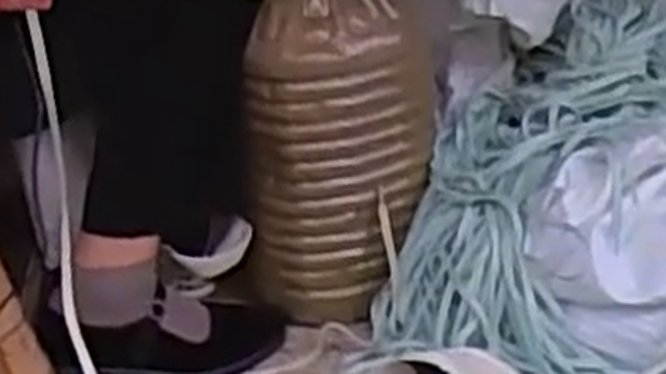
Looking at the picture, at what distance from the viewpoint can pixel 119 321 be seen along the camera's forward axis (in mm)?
1143

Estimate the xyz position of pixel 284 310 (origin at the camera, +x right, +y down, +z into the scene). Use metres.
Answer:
(-0.048, 0.123, 1.246)

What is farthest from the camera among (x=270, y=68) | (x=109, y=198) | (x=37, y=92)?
(x=109, y=198)

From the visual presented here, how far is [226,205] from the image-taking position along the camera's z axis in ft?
4.388

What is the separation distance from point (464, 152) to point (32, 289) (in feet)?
1.430

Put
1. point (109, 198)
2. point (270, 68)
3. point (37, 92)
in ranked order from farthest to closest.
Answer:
point (109, 198), point (270, 68), point (37, 92)

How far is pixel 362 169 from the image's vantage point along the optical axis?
1.206 meters

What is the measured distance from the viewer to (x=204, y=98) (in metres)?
1.300

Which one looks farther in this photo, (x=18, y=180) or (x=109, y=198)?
(x=109, y=198)

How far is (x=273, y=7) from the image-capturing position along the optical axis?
1.146 meters

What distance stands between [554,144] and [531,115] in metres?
0.069

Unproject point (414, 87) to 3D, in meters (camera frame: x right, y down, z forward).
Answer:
(0.078, -0.095, 1.205)

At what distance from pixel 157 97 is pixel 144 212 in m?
0.121

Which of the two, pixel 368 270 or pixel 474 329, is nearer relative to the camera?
pixel 474 329

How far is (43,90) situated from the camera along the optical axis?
3.357 ft

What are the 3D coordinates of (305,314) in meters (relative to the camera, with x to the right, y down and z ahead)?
(-0.027, 0.127, 1.238)

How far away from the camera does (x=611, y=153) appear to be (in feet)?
3.599

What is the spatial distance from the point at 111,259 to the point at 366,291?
25.6 cm

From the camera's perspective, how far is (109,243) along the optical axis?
1141 millimetres

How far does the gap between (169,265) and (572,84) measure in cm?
43.8

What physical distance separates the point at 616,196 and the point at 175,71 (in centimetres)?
46.8

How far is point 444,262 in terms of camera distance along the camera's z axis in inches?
45.01

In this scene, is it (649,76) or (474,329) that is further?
(649,76)
